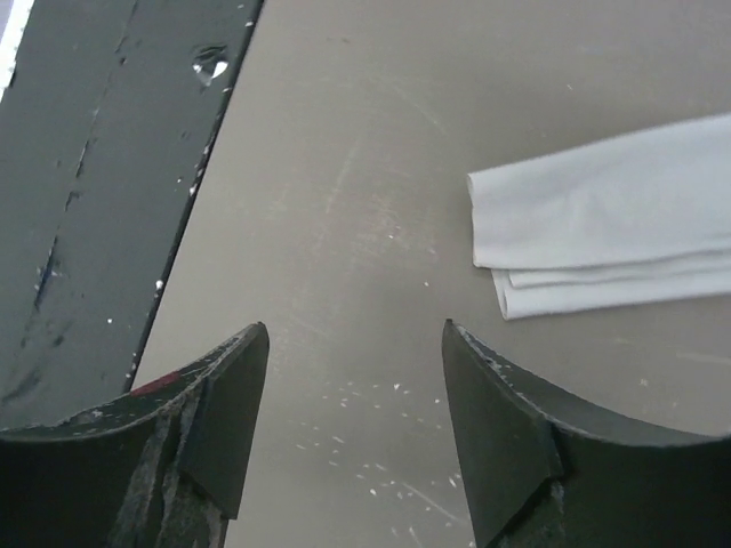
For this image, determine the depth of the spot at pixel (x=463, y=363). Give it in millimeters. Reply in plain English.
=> The spot at pixel (x=463, y=363) is at a depth of 123 millimeters.
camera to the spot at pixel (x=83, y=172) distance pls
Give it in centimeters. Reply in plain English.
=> Along the camera's viewing axis, the spot at pixel (x=83, y=172) is 23.7 centimeters out.
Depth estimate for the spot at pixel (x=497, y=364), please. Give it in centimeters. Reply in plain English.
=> Seen from the camera, the spot at pixel (x=497, y=364) lies at a depth of 10.9 centimeters.
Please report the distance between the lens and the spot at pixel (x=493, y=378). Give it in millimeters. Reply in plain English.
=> The spot at pixel (x=493, y=378) sits 99 millimeters from the camera.
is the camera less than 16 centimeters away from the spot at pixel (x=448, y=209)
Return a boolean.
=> false
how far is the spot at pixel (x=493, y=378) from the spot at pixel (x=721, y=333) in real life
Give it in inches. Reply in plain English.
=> A straight line from the spot at pixel (x=721, y=333) to the spot at pixel (x=493, y=378) would be 7.6 inches long.
